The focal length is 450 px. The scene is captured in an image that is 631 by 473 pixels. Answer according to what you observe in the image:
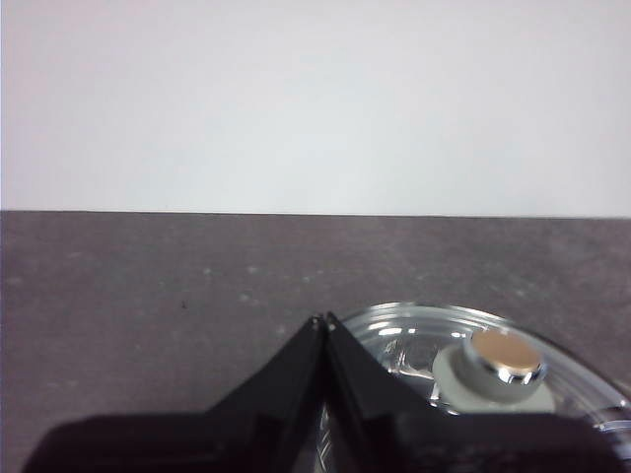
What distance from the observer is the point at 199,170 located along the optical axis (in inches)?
30.47

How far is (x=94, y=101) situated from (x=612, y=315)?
84.4cm

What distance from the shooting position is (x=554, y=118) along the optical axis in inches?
34.85

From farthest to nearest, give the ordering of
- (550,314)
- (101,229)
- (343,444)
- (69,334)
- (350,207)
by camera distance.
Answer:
(350,207) > (101,229) > (550,314) > (69,334) > (343,444)

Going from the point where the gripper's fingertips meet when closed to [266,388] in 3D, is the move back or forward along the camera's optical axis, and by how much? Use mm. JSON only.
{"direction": "back", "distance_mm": 46}

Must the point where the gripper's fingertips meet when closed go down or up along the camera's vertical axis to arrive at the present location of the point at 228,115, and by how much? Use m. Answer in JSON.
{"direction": "up", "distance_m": 0.228}

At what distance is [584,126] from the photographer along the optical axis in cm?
91.0

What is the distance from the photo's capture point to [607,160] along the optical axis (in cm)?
96.7

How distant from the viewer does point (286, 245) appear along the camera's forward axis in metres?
0.734

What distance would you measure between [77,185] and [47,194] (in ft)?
0.159

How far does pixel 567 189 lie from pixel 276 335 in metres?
0.770

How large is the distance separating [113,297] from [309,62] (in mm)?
464

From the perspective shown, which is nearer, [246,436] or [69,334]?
[246,436]

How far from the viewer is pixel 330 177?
838 mm

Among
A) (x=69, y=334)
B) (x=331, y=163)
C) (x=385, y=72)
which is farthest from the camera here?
(x=331, y=163)

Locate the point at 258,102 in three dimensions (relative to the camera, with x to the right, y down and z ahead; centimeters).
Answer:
(-10.6, -22.3, 74.4)

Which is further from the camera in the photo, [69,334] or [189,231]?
[189,231]

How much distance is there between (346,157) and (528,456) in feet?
2.603

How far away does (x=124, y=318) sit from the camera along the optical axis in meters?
0.533

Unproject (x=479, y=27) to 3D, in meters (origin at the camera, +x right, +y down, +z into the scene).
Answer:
(0.266, -0.357, 0.765)

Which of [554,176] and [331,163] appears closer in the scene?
[331,163]

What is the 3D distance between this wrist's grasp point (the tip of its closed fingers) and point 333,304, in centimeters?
48.1

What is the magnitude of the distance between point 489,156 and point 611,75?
0.896 ft

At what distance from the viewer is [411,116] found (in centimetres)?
81.7

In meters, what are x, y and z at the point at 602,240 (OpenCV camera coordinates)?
(0.563, 0.008, 0.905)

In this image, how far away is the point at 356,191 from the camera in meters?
0.865

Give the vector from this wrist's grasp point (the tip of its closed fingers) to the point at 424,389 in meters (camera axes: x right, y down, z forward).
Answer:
(0.077, 0.090, 0.209)
